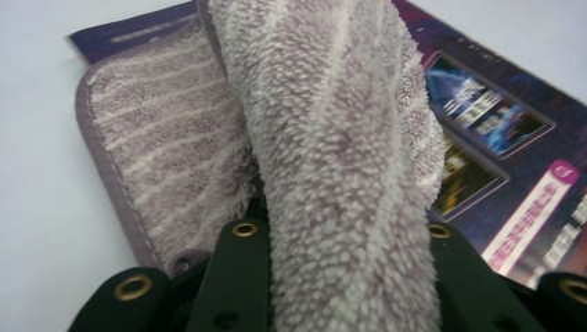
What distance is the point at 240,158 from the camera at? 11 cm
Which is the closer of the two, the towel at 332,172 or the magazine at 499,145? the towel
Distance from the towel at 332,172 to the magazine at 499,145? 12 cm
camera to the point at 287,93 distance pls 8 cm
